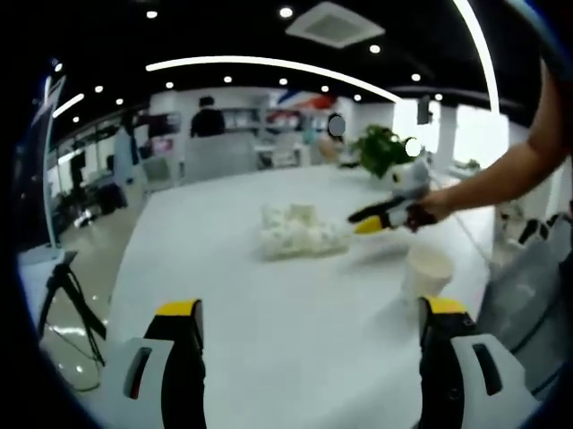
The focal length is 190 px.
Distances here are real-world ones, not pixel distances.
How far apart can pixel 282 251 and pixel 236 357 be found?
21.6cm

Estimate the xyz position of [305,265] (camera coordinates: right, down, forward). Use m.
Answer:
(-0.001, 0.087, 0.356)

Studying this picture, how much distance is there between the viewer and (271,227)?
1.272ft

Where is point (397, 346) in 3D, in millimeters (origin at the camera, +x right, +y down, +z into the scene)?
(122, 169, 191)

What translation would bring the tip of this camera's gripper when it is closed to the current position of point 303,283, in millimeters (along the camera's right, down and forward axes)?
(-1, 58, 187)

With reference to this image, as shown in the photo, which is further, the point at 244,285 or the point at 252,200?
the point at 252,200

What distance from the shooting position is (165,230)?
454 mm

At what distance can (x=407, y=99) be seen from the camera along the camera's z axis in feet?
14.37

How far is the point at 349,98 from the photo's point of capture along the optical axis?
5.68m

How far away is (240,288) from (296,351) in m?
0.15

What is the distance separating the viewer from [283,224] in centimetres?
37.3

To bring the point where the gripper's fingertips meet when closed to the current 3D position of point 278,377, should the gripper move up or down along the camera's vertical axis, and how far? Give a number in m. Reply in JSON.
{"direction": "down", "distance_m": 0.129}

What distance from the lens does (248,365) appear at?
17.0 cm

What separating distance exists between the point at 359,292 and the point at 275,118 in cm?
558.5

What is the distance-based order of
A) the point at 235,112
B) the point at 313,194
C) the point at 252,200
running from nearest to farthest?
1. the point at 252,200
2. the point at 313,194
3. the point at 235,112

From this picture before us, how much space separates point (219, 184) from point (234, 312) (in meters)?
0.80

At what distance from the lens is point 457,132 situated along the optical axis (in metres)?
3.54

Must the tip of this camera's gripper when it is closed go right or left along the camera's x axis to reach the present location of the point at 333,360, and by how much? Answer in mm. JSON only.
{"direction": "right", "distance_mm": 36}

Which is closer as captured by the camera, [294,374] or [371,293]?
[294,374]

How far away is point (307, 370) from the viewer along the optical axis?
171 millimetres

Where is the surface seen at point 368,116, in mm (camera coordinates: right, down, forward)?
(2204, -3657, 5803)

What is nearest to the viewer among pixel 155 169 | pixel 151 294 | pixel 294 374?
pixel 294 374

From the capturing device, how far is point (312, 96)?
5.12 metres

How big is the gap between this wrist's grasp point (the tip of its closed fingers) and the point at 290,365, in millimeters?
134

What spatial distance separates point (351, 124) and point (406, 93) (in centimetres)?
237.3

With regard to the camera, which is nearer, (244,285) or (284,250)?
(244,285)

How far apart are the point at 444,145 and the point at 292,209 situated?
18.594 ft
